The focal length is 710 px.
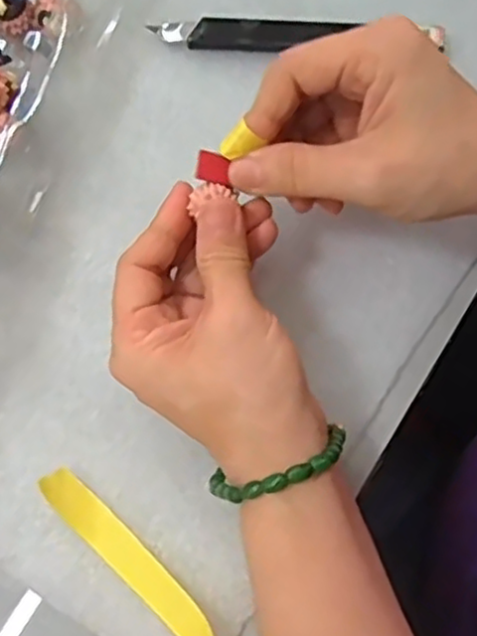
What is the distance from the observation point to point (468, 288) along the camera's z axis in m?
0.326

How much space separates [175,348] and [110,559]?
0.324 ft

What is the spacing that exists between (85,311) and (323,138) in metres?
0.128

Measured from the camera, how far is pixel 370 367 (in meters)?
0.313

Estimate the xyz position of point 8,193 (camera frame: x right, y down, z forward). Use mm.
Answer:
(-108, -59, 324)

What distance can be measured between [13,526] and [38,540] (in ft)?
0.039

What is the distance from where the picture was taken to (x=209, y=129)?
338 mm

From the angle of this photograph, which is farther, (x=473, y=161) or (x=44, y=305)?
(x=44, y=305)

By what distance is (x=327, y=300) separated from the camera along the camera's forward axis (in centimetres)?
31.9

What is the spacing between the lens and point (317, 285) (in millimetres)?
321

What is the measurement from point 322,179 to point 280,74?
4.1cm

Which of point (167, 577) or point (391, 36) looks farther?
point (167, 577)

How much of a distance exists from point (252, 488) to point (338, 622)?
52 mm

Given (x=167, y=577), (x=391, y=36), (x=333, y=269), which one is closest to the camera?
(x=391, y=36)

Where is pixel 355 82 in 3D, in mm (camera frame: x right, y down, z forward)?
(42, -85, 250)

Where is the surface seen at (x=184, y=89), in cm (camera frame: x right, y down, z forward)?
(-2.7, -11.2, 33.9)

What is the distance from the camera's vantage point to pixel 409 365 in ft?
1.035

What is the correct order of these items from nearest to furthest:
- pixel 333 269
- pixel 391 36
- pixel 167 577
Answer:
pixel 391 36, pixel 167 577, pixel 333 269

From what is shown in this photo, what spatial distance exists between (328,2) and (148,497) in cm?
25.5

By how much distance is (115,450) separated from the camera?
299 millimetres

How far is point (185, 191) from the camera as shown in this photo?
279mm

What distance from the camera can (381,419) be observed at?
12.27 inches

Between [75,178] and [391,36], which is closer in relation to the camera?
[391,36]
